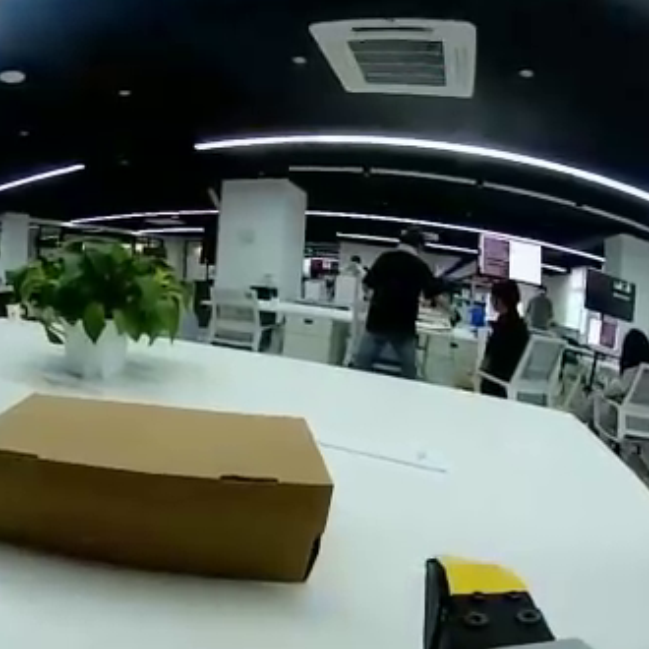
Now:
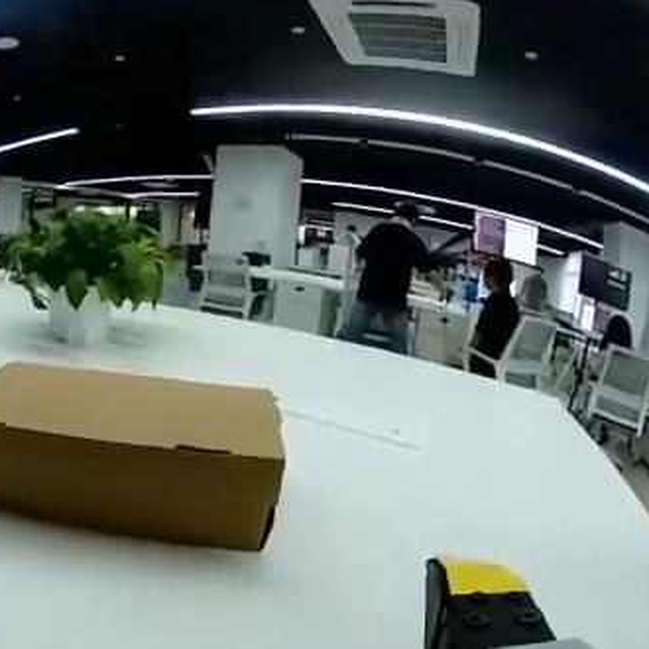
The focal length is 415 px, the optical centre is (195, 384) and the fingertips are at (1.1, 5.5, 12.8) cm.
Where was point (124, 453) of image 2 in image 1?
[163, 484]
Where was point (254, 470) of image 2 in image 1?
[301, 498]
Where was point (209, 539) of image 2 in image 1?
[250, 571]
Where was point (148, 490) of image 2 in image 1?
[188, 523]
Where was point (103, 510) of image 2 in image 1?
[138, 545]
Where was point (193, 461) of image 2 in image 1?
[237, 490]
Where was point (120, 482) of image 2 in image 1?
[159, 515]
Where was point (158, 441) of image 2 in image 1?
[201, 471]
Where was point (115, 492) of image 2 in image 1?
[152, 526]
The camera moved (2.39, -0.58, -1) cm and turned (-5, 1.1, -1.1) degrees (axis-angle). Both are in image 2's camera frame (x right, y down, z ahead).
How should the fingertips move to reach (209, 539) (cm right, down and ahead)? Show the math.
Same point in image 1: (250, 571)
Lens distortion: too large to triangulate
Depth by eye ≈ 32.6 cm
Right of the camera ≈ 1.1 cm
Down from the camera ≈ 12.8 cm
From the fingertips = (right, down, depth) − fingertips = (1.1, 12.8, 32.6) − (1.1, 5.5, 12.8) = (0.0, 7.3, 19.8) cm
Between the fingers? no
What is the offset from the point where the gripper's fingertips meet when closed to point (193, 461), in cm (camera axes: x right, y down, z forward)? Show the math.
Same point in image 1: (237, 490)
Lens distortion: small
Without the rotation = (237, 490) rotated by (5, -1.1, 1.1) degrees = (227, 453)
Parallax in x = 227 − 193 = 34 px
Pixels from centre = 227 − 195 = 32 px
Depth = (focal length × move right − pixels from centre × move ahead) ÷ parallax = (415 × 2.39 − 32 × (-1)) ÷ 34 = (991.85 − (-32)) ÷ 34 = 1023.85 ÷ 34 = 30.1 cm
Right of the camera = (x − centre x) × depth ÷ focal length = (193 − 195) × 30.1 ÷ 415 = -0.1 cm
Down from the camera = (y − centre y) × depth ÷ focal length = (461 − 384) × 30.1 ÷ 415 = 5.6 cm
From the fingertips = (right, down, depth) − fingertips = (-0.1, 5.6, 30.1) − (1.1, 5.5, 12.8) = (-1.2, 0.1, 17.3) cm
Between the fingers? no
